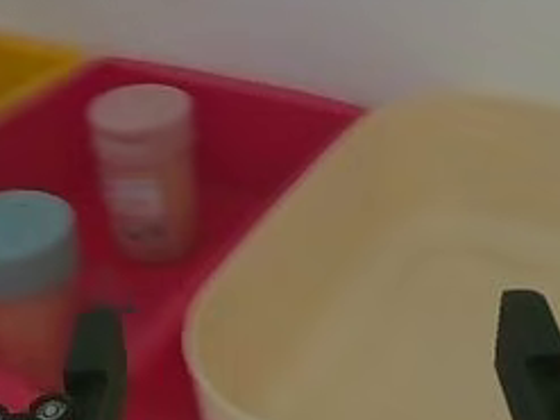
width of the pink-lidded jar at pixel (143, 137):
4.6 centimetres
